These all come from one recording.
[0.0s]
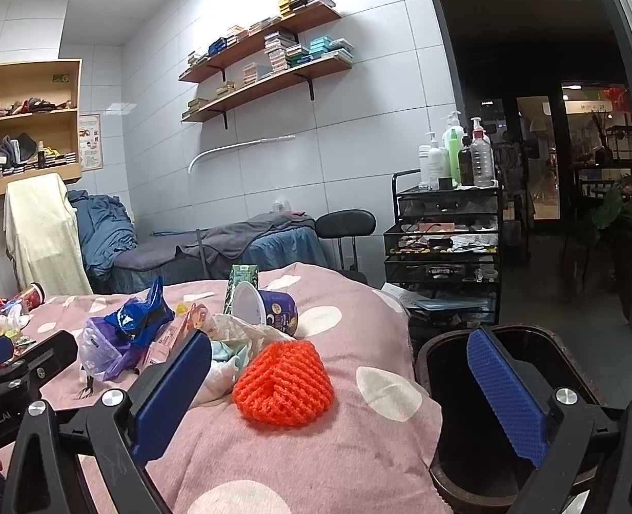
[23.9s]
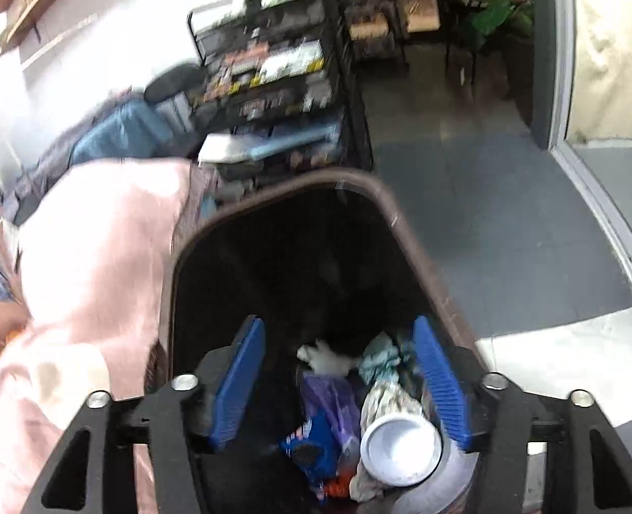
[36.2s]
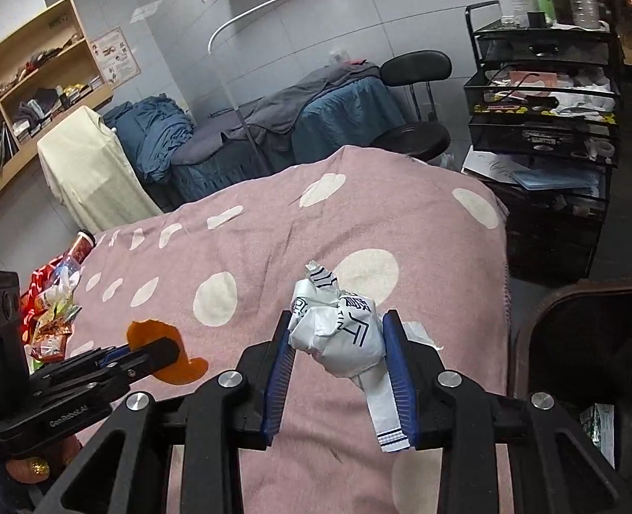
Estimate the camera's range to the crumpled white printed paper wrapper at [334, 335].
11.0 cm

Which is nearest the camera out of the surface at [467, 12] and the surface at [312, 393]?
the surface at [312, 393]

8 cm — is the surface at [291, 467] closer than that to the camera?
no

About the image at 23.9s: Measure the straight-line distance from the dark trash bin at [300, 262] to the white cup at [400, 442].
24.9 cm

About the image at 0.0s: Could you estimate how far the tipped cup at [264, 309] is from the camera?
36.2 cm

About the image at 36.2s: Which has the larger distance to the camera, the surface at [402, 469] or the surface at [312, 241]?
the surface at [312, 241]

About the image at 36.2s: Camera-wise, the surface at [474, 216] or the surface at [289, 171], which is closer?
the surface at [474, 216]

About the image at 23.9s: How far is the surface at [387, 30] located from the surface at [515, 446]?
338.2 cm

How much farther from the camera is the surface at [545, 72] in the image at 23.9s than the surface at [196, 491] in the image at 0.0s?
75.4 cm

